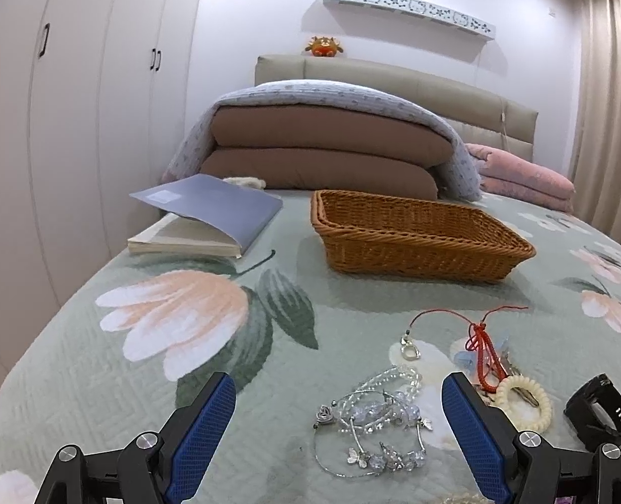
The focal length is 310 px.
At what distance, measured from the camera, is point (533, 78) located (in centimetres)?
164.5

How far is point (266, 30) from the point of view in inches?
66.02

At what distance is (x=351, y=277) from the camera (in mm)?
351

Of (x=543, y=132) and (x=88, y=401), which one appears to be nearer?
(x=88, y=401)

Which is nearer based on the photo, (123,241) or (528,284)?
(528,284)

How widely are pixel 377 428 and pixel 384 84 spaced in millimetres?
1897

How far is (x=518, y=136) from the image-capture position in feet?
5.556

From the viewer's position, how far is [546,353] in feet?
0.760

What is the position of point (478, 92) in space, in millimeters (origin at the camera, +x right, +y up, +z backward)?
(1064, 1105, -1647)

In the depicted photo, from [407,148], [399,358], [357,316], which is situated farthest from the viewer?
[407,148]

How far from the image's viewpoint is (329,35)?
5.545 ft

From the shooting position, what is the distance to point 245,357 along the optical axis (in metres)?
0.223

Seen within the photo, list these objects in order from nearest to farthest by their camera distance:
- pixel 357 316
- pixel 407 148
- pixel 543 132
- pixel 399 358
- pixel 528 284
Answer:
pixel 399 358
pixel 357 316
pixel 528 284
pixel 407 148
pixel 543 132

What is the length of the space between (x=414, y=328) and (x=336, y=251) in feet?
0.398

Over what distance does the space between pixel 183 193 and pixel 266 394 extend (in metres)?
0.362

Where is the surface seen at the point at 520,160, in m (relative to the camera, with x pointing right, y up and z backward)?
(1.024, 0.499, -1.247)

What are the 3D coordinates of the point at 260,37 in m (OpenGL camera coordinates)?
(-0.368, 1.444, -1.696)

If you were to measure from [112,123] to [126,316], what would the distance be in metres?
1.317

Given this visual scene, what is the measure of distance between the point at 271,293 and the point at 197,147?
0.586m

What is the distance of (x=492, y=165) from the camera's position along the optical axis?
124.6cm

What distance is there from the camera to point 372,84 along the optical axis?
164.5 centimetres

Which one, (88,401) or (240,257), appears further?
(240,257)

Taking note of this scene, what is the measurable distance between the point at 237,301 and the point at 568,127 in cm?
282.4
